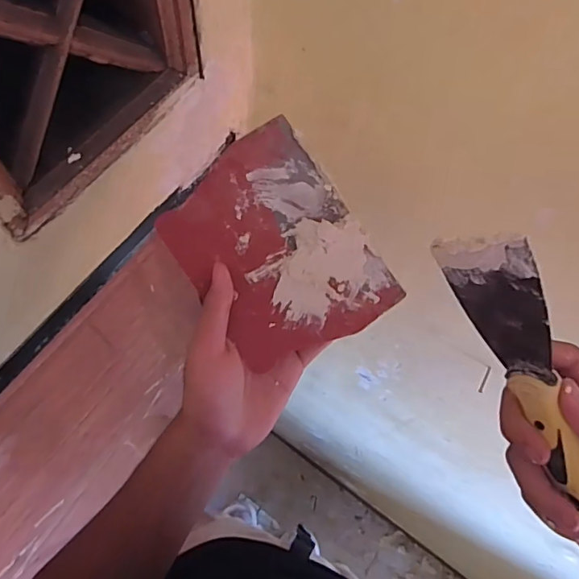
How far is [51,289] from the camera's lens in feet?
1.321

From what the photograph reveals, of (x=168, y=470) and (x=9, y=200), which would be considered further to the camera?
(x=168, y=470)

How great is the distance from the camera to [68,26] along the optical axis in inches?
11.16

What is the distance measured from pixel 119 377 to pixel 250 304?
57.0 cm

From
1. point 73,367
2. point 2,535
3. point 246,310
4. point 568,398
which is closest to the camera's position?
point 568,398

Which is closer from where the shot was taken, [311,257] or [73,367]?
[311,257]

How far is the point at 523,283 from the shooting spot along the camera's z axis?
28.1cm

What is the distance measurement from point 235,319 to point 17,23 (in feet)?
0.747

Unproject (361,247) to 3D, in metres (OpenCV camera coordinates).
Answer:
(0.056, -0.033, 0.386)

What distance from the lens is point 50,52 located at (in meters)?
0.287

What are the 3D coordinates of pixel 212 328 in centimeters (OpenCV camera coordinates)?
(-5.4, 2.7, 34.6)

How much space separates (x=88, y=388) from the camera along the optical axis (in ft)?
2.568

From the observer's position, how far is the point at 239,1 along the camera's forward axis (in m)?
0.383

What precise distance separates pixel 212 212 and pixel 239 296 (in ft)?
0.217

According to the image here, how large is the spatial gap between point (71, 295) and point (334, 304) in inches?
9.30

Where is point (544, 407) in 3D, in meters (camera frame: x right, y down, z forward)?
(0.151, 0.069, 0.307)

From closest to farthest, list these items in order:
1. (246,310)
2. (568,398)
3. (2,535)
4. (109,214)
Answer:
(568,398)
(246,310)
(109,214)
(2,535)

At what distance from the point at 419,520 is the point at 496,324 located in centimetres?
199.9

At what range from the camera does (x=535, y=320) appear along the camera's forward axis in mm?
287

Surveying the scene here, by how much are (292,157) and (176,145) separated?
5.16 inches

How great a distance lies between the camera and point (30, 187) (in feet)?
1.089

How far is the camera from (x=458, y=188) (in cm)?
51.8

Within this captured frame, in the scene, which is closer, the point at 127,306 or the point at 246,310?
the point at 246,310
